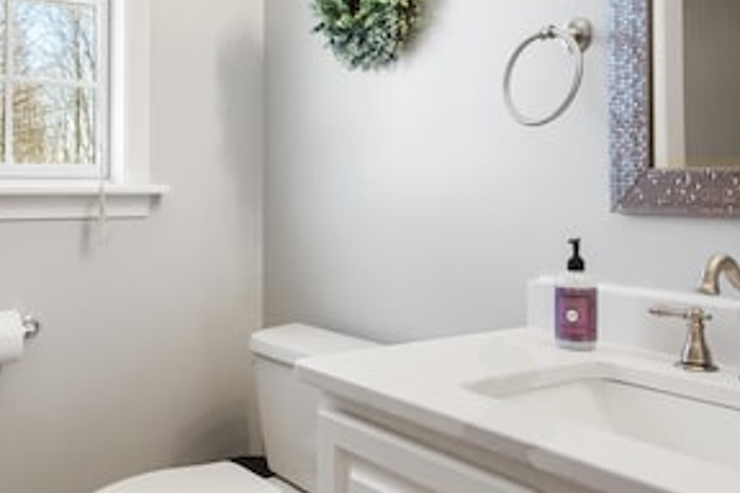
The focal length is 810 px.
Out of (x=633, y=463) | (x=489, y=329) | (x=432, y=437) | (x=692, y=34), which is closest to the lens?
(x=633, y=463)

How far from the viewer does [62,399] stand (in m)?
2.04

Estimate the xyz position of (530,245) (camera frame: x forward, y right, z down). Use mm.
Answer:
(1636, 307, -5)

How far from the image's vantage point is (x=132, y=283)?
2.15 m

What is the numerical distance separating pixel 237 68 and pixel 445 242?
914 mm

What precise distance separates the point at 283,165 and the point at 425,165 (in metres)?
0.58

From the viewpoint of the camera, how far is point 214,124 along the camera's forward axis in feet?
7.51

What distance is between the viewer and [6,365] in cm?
194

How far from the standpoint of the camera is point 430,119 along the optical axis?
1836 millimetres

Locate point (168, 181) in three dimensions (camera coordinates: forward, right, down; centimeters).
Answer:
(220, -57, -18)

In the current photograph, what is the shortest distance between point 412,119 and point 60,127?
96 centimetres

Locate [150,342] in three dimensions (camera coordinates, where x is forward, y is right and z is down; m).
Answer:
(2.20, -0.62, 0.27)

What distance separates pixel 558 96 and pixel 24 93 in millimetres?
1360

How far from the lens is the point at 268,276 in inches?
94.0

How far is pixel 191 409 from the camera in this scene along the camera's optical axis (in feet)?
7.50

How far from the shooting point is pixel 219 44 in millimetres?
2286

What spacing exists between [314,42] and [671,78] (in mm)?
1034

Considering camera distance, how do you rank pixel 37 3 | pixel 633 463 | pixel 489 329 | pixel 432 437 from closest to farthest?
pixel 633 463 → pixel 432 437 → pixel 489 329 → pixel 37 3

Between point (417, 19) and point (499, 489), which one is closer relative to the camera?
point (499, 489)

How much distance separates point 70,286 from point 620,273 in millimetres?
1339

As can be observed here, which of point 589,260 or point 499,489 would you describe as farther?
point 589,260

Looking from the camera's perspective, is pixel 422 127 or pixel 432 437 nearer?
pixel 432 437

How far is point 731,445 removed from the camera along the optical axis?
3.82 feet
